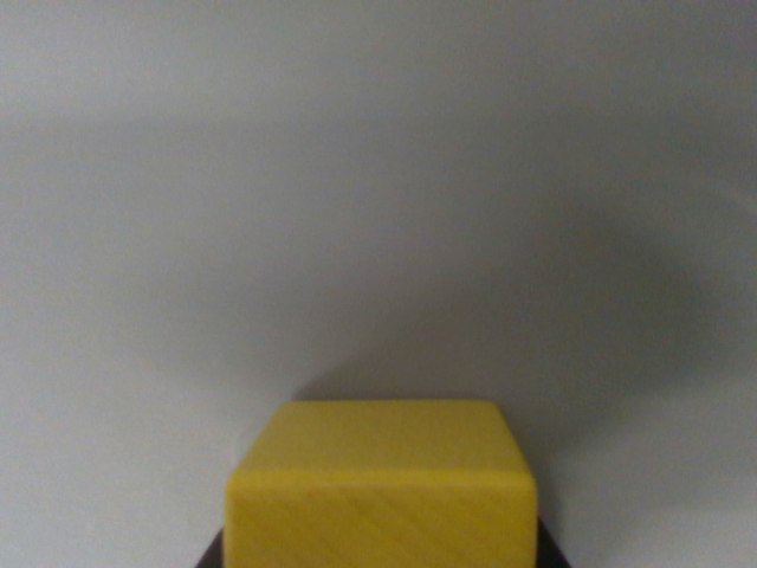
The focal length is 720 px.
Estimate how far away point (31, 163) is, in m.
0.140
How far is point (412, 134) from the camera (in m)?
0.135
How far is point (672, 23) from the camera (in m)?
0.130
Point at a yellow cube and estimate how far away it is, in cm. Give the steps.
Position in the image: (381, 485)
Opposite edges: (227, 483), (535, 483)
Apparent size = 535 - 227 = 308 px
Physical size ≈ 4.2 cm
Distance = focal length · physical size / apparent size = 720 · 4.2 / 308 = 9.8 cm
